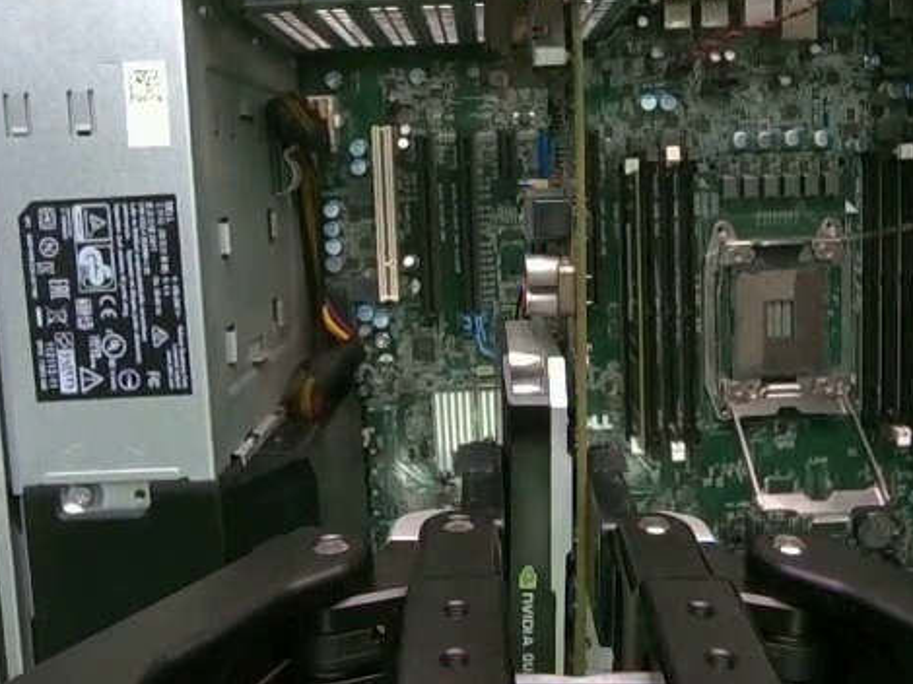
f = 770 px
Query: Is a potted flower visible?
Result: no
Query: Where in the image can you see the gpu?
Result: [537, 455]
